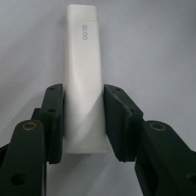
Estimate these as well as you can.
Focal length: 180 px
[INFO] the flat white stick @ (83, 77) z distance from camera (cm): 9
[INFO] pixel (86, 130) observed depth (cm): 9
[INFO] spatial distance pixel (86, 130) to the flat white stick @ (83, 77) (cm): 3
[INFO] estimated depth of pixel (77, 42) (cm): 9
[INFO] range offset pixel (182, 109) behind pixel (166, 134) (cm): 6
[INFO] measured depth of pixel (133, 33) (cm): 14
